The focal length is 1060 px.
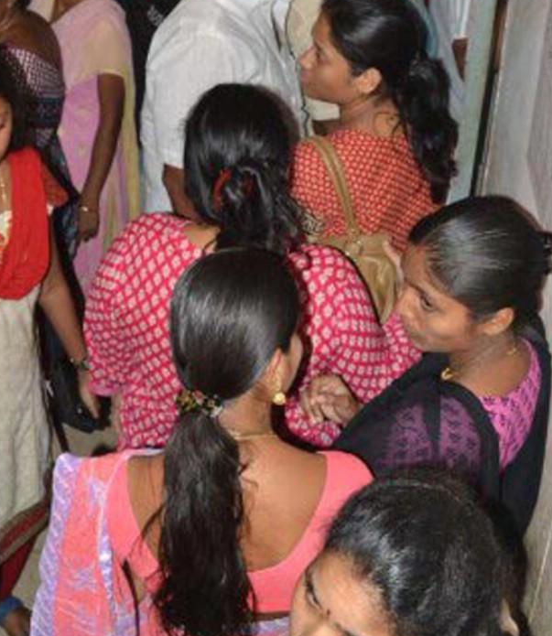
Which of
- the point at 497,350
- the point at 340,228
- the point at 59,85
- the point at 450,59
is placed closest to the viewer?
the point at 497,350

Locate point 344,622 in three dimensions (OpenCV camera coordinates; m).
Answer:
(0.09, 0.40, 1.41)

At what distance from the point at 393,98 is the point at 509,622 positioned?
1858 millimetres

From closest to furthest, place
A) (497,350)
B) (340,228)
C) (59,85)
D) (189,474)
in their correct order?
1. (189,474)
2. (497,350)
3. (340,228)
4. (59,85)

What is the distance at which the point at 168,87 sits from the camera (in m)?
3.27

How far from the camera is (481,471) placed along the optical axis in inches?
82.4

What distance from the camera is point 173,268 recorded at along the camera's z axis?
7.68ft

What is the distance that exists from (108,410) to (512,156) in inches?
73.5

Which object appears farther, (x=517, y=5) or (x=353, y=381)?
(x=517, y=5)

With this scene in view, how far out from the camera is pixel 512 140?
3159 millimetres

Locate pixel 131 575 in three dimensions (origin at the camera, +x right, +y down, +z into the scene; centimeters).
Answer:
(-29, 51, 212)

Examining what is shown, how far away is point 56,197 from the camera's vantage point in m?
2.95

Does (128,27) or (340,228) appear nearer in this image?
(340,228)

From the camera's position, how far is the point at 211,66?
3.25 m

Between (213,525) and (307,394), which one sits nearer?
(213,525)

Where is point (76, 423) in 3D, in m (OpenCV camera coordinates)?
(-0.73, 0.38, 3.87)

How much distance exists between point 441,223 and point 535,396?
41 cm

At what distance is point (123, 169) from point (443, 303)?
7.70 feet

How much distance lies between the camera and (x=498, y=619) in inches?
59.3

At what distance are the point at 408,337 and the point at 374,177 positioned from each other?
29.7 inches

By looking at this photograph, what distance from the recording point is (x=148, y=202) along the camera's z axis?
368 centimetres

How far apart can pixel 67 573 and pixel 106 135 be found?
2.21 m

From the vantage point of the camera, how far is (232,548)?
186cm
